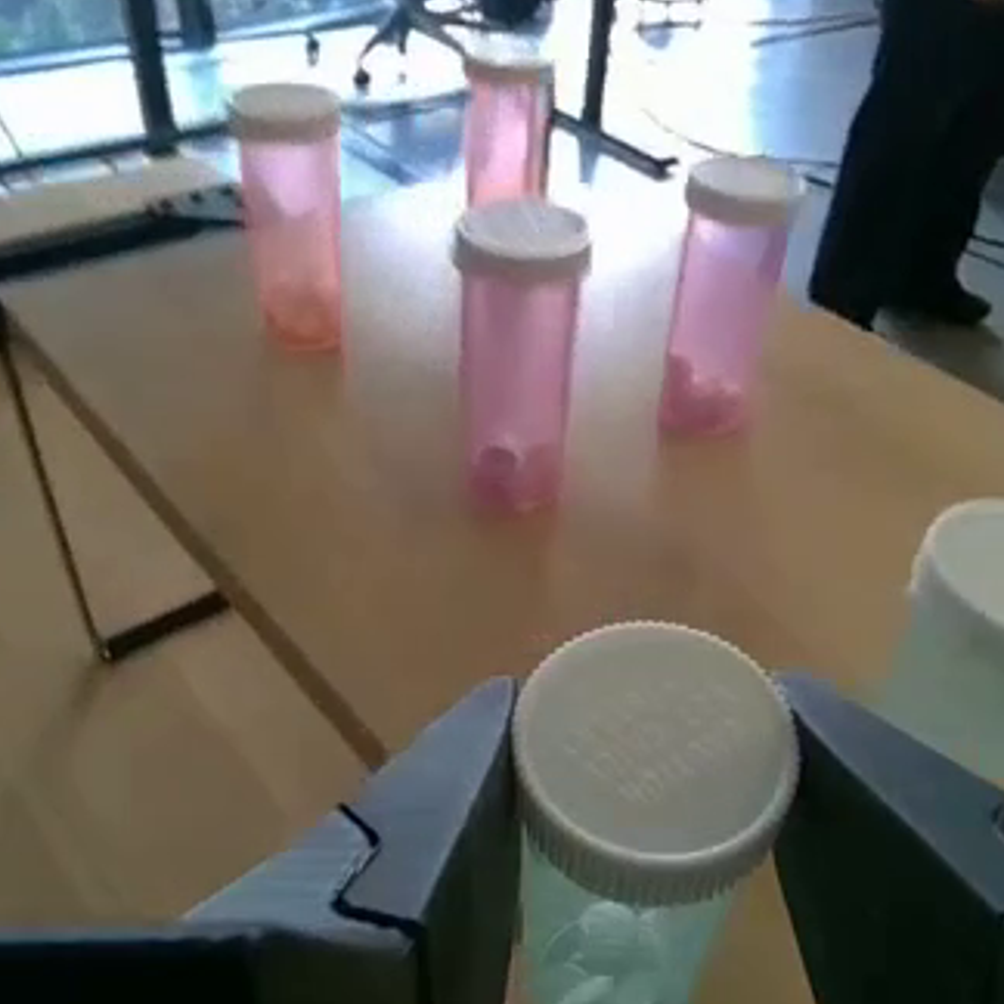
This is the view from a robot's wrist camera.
1. In 'the pink bottle at (742, 190) is ___ the camera than the white cap at (652, 723)', which phrase, closer to or farther from, would make the sentence right?
farther from
2. If a portrait-mode effect kept the foreground crisp and blurred the background, which of the pink bottle at (742, 190) or the white cap at (652, 723) would end up blurrier?
the pink bottle
3. If an object sitting exactly at the photo's centre swapped places with the pink bottle at (742, 190), which way would the pink bottle at (742, 190) move, left or right?
left
